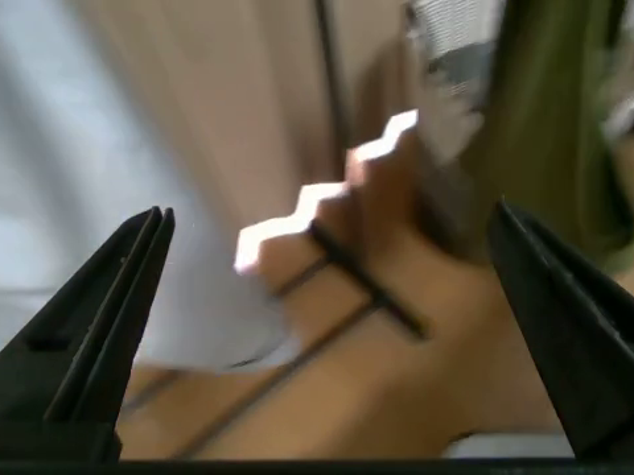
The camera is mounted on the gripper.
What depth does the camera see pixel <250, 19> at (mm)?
760 millimeters
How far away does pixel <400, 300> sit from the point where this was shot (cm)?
101.2 centimeters
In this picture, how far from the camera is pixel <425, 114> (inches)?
31.2 inches
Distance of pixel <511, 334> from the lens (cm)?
92.3 centimeters
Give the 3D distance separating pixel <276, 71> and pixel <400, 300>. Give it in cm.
56.8 centimeters
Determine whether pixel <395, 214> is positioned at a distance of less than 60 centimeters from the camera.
No
